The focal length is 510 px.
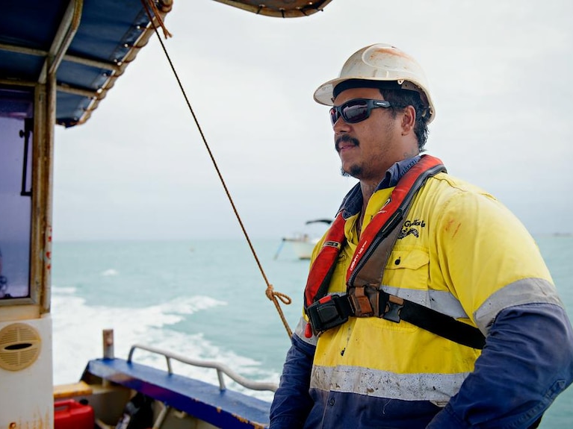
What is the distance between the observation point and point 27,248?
11.3 ft

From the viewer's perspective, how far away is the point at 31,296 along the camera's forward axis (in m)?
3.39

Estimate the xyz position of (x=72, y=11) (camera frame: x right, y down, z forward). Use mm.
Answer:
(-1152, -1097, 2792)

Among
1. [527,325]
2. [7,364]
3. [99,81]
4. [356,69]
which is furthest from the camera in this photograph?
[99,81]

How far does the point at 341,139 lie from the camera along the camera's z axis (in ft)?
6.15

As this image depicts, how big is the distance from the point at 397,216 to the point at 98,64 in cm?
274

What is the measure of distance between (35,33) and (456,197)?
9.18ft

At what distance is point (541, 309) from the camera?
1123 mm

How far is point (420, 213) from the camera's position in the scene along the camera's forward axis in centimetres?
148

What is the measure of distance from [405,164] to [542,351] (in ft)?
2.58

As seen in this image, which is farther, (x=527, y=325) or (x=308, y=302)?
(x=308, y=302)

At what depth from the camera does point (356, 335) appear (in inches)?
59.7

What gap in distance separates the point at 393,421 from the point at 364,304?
1.06ft

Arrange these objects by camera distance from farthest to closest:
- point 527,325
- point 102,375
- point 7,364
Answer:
point 102,375, point 7,364, point 527,325

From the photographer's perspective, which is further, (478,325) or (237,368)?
(237,368)

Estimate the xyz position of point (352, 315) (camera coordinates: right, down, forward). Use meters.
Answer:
(0.20, 0.31, 1.57)

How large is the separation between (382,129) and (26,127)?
2689 mm

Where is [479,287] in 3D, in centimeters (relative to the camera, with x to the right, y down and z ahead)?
(47, 18, 122)

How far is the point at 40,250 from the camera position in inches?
135

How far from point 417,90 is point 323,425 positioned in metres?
1.19

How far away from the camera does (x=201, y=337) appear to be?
744 inches

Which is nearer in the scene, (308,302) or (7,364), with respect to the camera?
(308,302)

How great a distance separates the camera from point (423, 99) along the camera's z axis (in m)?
1.88
